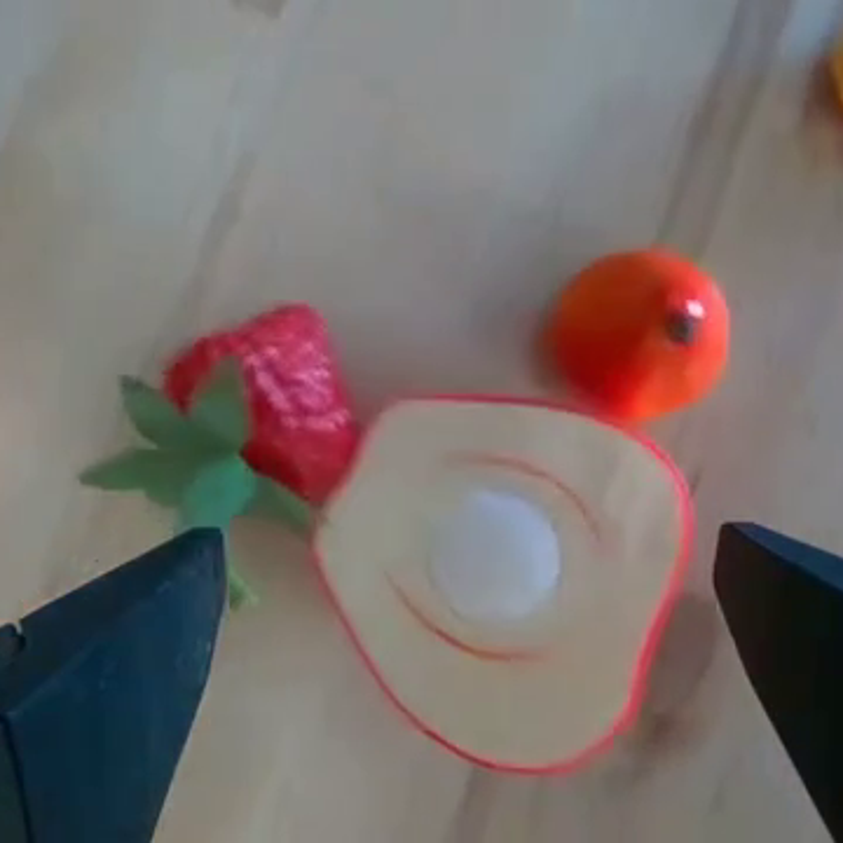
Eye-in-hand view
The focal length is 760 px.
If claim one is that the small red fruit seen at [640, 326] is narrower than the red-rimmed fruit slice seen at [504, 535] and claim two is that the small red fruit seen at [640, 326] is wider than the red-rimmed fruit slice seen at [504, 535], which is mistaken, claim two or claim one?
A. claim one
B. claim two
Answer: B. claim two
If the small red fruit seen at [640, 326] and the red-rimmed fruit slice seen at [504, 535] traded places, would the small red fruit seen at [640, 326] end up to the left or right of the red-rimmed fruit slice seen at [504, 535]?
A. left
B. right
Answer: A. left
